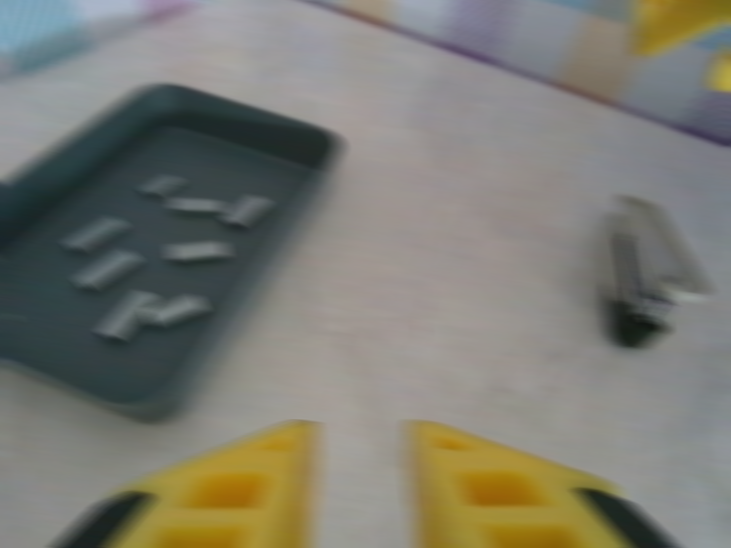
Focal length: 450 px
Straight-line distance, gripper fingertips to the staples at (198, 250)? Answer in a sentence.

The fingertips are 258 mm from the staples at (198, 250).

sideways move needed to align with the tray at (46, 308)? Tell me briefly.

About 199 mm left.

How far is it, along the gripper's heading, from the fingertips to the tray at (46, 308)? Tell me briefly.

Roughly 177 mm ahead of the tips.

